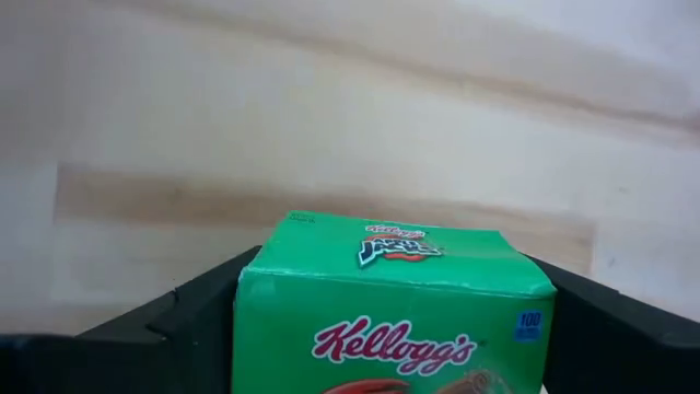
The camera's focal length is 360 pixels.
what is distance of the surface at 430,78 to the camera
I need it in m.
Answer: Maybe 0.151 m.
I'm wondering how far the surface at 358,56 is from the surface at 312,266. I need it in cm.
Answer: About 9.7 cm apart.
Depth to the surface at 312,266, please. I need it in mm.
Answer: I'd say 77 mm.
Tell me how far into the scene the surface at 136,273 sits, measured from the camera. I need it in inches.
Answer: Depth: 4.8 in.
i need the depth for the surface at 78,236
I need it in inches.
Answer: Looks like 4.5 in.
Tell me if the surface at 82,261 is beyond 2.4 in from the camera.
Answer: Yes
